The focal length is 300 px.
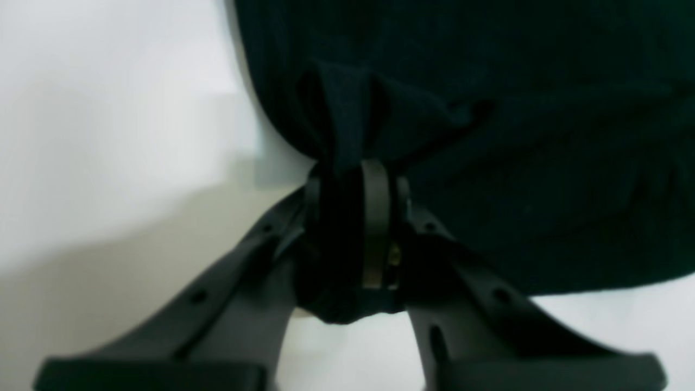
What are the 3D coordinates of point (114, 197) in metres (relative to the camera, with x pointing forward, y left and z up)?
(0.128, 0.105, 0.000)

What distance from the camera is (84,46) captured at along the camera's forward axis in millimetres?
132

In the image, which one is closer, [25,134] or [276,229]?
[276,229]

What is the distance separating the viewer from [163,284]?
0.126 metres

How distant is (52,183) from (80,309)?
57 millimetres

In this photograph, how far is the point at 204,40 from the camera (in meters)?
0.135

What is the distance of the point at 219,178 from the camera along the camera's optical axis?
0.131m

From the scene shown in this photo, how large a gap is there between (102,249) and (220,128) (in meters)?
0.073

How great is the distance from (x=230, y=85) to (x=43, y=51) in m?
0.087

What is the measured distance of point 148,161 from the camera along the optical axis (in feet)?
0.427

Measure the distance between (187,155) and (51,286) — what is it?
0.080m

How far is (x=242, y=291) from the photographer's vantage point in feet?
0.215

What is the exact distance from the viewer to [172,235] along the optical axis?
0.128m

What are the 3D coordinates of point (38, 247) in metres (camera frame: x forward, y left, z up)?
(0.126, 0.137, -0.021)

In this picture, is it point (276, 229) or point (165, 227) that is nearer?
point (276, 229)

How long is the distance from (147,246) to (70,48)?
9.8 centimetres

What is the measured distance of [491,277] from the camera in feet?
0.222

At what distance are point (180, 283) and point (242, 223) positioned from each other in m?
0.036

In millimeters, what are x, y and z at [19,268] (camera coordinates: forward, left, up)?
(124, 144, -30)

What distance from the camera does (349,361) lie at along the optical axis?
0.444 feet
